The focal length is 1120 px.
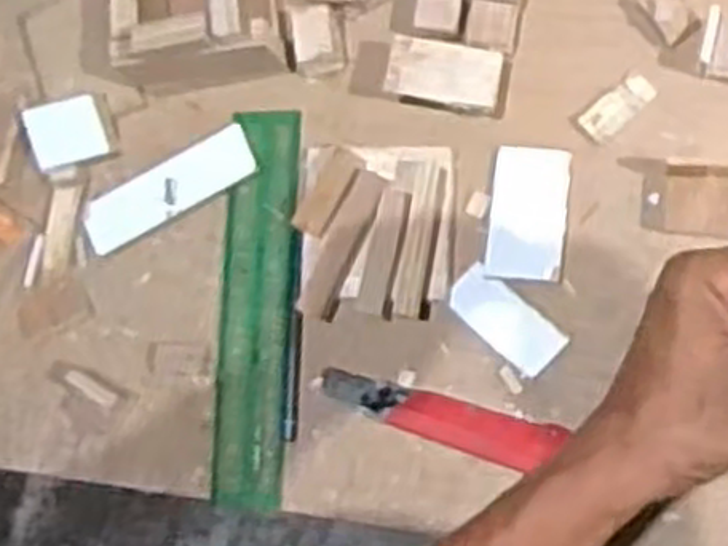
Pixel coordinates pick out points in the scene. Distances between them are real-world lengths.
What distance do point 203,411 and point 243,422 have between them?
28 mm

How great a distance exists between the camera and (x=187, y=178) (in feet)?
2.544

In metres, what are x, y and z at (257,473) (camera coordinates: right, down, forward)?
(-0.062, 0.125, 0.733)

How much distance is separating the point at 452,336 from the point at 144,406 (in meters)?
0.203

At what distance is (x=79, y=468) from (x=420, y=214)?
272 mm

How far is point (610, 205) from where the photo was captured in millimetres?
694

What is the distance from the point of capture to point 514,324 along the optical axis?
69.8 centimetres

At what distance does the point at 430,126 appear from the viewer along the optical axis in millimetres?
739

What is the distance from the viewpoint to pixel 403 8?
29.56 inches

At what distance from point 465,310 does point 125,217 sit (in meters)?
0.235

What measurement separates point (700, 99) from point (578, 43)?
9.0 centimetres

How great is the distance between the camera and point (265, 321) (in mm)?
745

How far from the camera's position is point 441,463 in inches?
27.60

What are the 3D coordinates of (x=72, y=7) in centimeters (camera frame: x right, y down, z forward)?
(-19.2, -18.2, 81.6)

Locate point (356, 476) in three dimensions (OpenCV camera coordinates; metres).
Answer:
(-0.001, 0.125, 0.712)

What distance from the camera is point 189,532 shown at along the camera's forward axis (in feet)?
5.210

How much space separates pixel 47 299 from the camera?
786 mm

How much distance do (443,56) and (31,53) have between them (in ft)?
0.957
